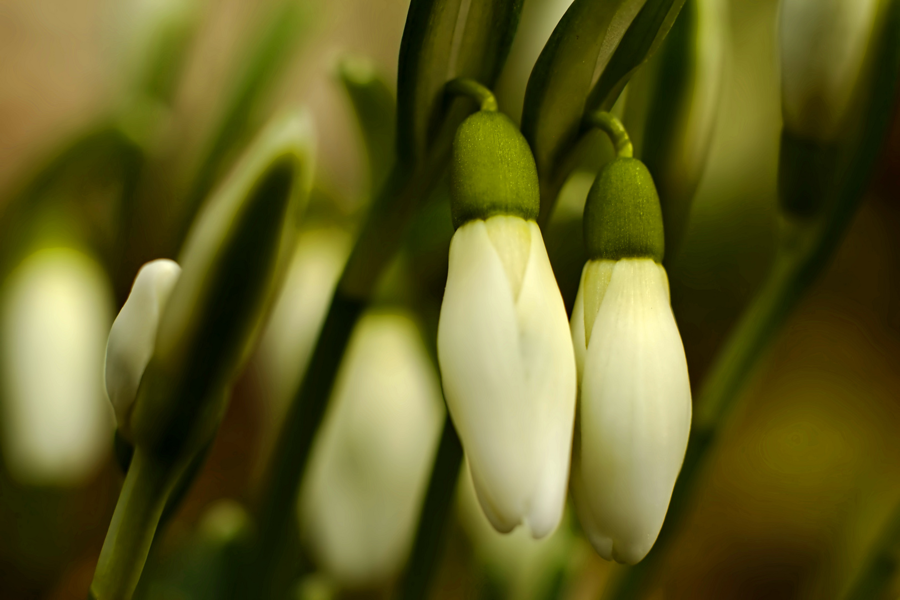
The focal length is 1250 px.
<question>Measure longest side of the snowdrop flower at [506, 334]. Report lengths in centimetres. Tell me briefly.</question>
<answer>End to end, the snowdrop flower at [506, 334] spans about 2.5 centimetres.</answer>
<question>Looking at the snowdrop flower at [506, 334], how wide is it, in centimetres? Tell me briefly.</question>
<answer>Measured across, the snowdrop flower at [506, 334] comes to 0.7 centimetres.</answer>
